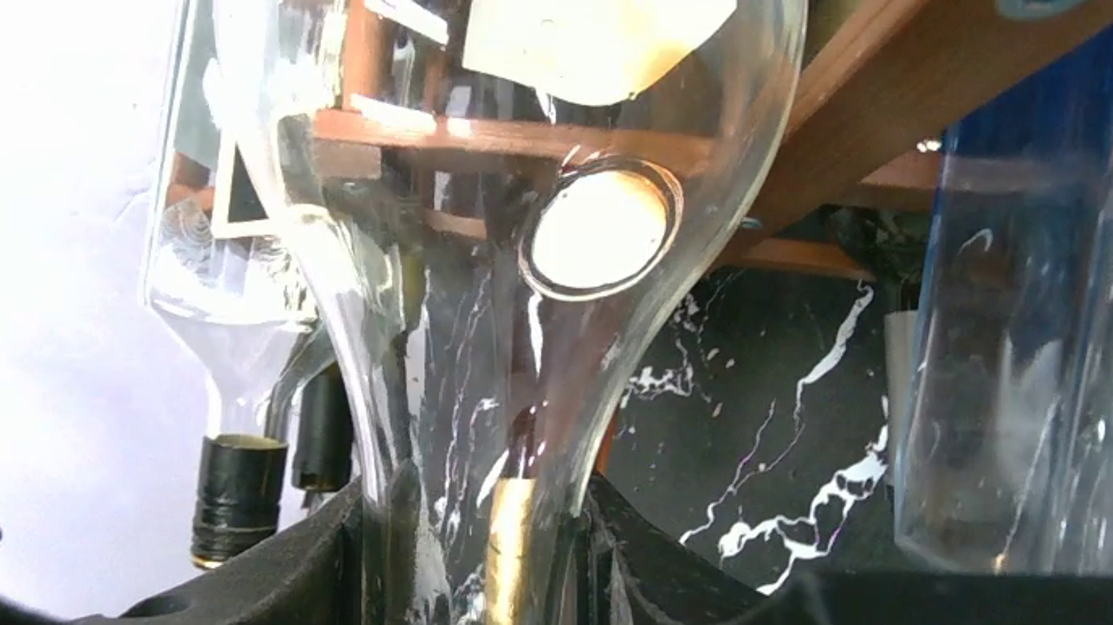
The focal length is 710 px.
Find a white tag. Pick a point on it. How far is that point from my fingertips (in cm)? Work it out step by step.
Where the fingertips would meet: at (481, 479), depth ≈ 14.9 cm
White tag: at (585, 49), depth ≈ 8.3 cm
Ahead = object depth − fingertip depth = 8.3 − 14.9 = -6.6 cm
Right of the fingertips ≈ 1.6 cm
Down from the fingertips ≈ -5.9 cm
Straight-line distance = √(ahead² + right² + down²) = √((-6.6)² + 1.6² + (-5.9)²) = 9.0 cm
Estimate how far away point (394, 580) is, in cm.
10.8
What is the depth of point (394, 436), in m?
0.104
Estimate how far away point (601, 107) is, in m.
0.086
